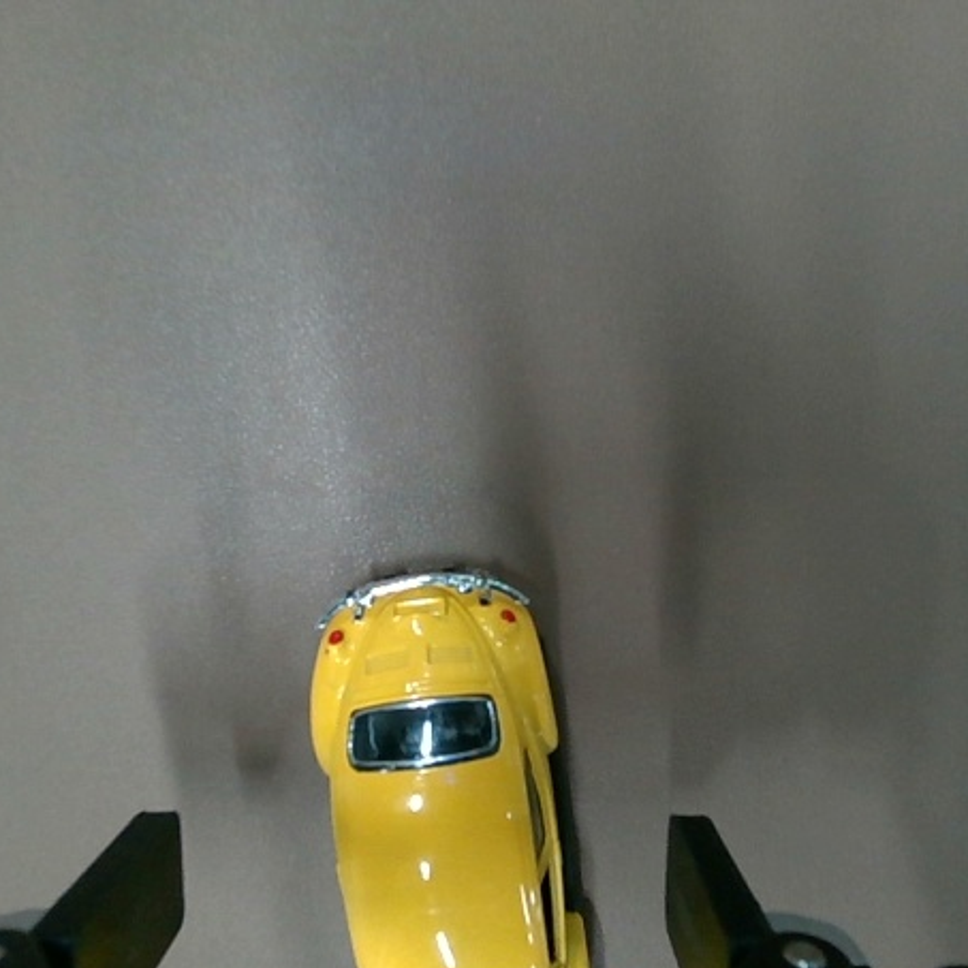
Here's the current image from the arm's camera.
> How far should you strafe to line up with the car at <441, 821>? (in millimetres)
Right by 4 mm
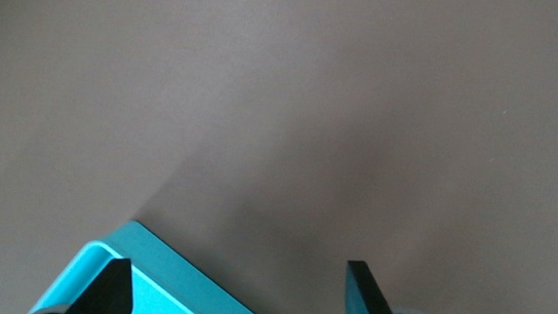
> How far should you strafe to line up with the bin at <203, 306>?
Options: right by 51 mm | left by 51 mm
left by 51 mm
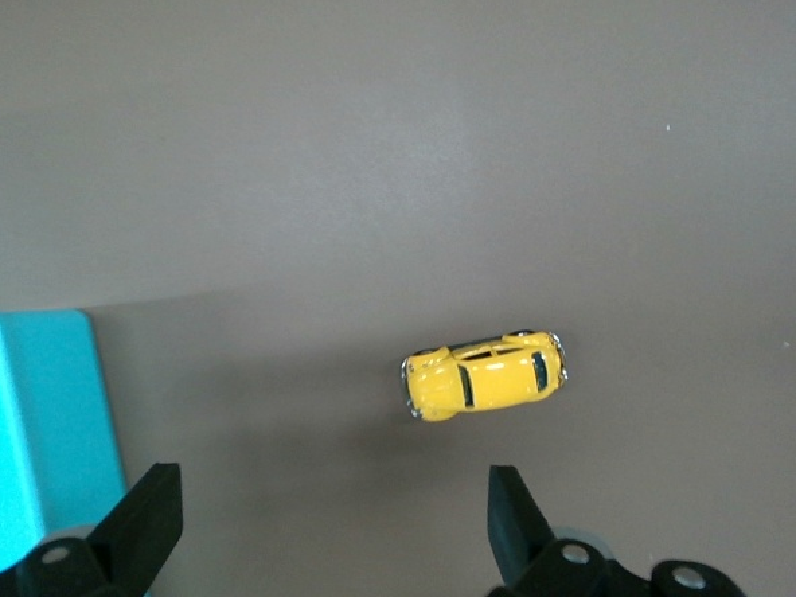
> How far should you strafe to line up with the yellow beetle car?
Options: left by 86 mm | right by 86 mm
right by 86 mm
